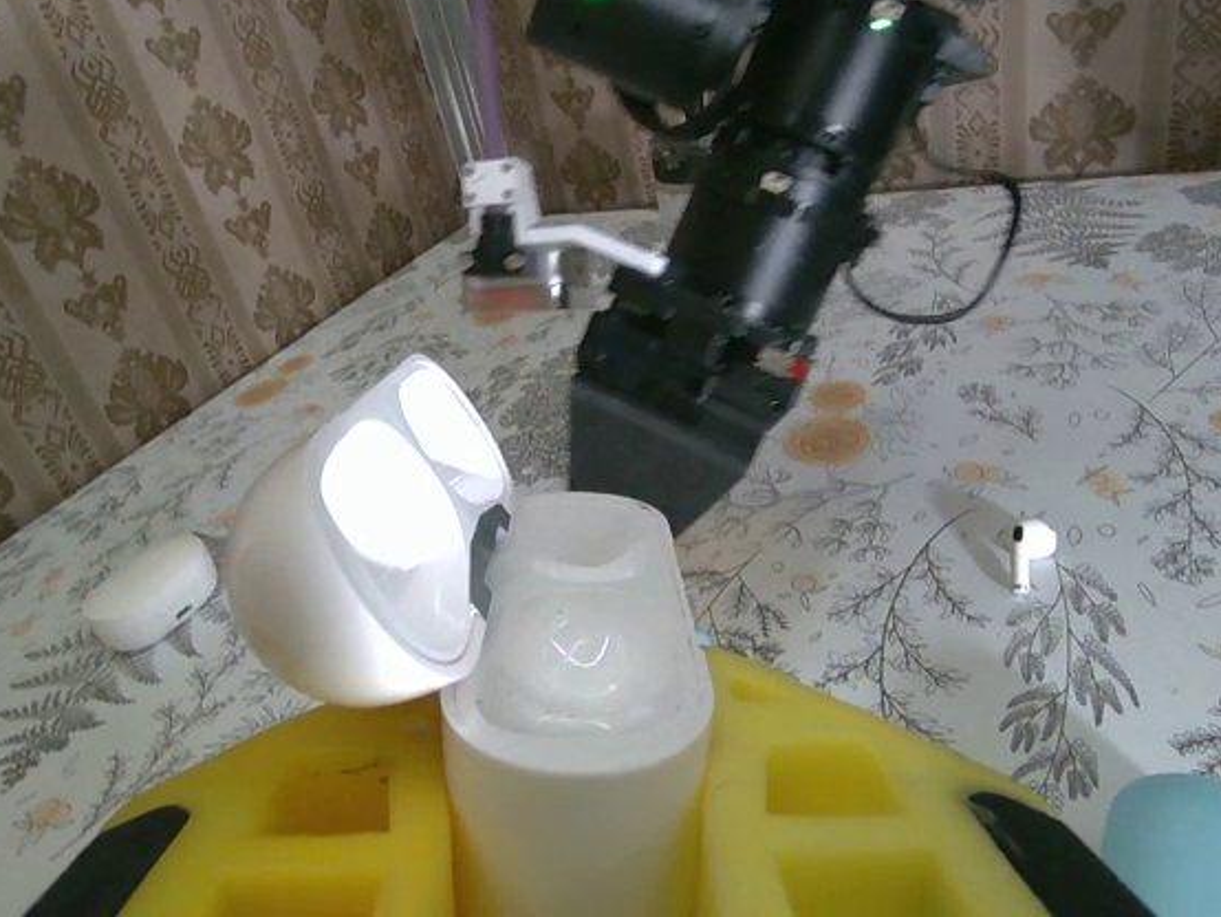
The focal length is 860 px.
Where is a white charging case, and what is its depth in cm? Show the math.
Pixel: (164, 585)
Opposite edges: (131, 561), (175, 627)
Size in pixels = √((175 − 131)² + (627 − 561)²) = 79 px
Actual size ≈ 3.8 cm
Depth = focal length × actual size ÷ size in pixels = 860 × 3.8 ÷ 79 = 41.4 cm
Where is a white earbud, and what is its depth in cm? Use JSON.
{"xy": [1034, 541], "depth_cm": 30.2}
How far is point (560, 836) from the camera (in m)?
0.061
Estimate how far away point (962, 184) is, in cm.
69.9
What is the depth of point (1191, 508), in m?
0.313
